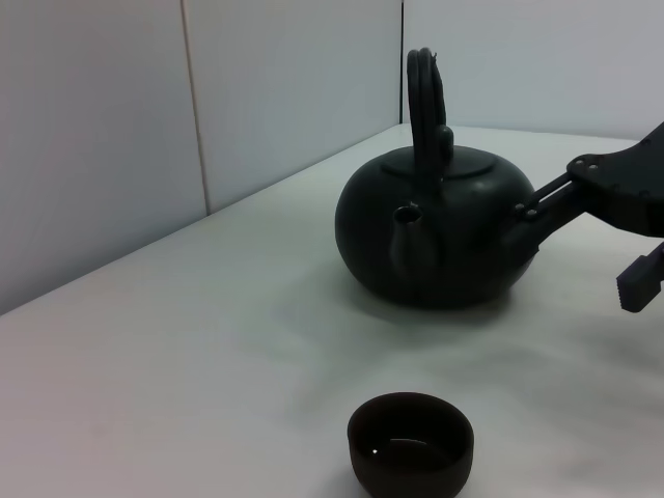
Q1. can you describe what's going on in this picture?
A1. a dark, round teapot with an upright handle sits on a white surface, with a small dark cup in front of it. part of a black gripper reaches in from the right. plain pale panels stand behind and to the left.

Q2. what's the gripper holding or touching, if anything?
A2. one of its fingers looks to be up against the side of the teapot, but it doesn't seem to be gripping anything.

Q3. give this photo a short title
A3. dark teapot and cup on white

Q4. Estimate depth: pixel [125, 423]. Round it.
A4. 32 cm

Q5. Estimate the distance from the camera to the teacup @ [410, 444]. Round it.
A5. 28 cm

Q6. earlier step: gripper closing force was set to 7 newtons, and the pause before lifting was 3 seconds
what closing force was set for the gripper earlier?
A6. it was set to 7 newtons.

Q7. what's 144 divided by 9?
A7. 16

